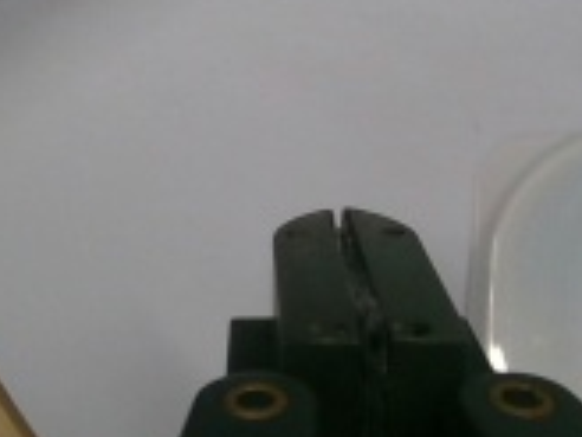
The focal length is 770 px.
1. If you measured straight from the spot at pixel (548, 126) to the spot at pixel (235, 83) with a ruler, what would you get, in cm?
8.5 cm.
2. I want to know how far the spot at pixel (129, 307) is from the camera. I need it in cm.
18.8 cm.
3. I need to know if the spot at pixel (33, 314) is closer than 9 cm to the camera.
Nope.
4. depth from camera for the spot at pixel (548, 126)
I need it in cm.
20.0 cm.
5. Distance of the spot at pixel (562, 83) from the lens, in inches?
8.1 in.
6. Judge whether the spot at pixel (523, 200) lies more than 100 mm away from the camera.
Yep.
